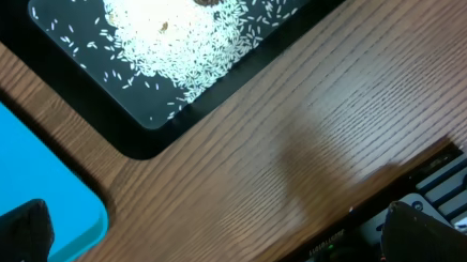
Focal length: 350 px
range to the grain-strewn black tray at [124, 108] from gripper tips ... 26 cm
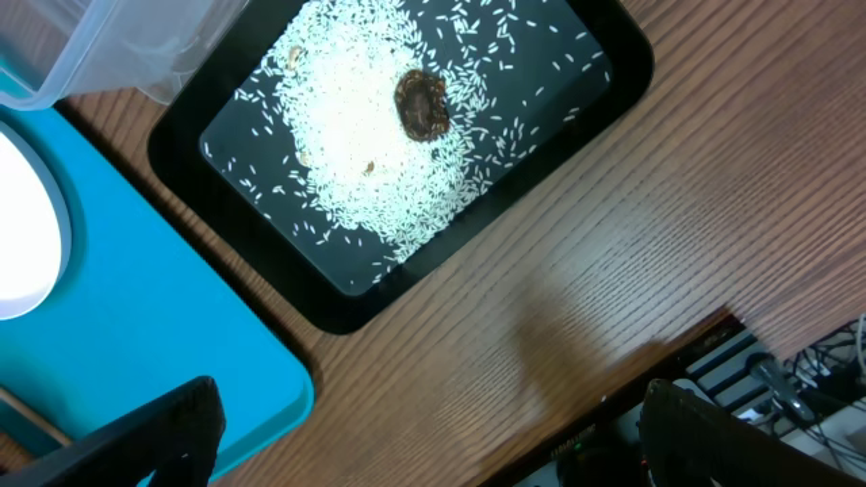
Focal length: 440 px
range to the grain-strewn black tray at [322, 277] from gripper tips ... 26 cm
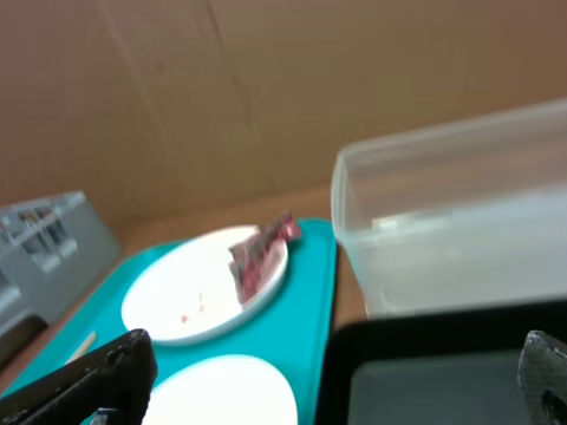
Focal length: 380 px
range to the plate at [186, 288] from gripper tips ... 39 cm
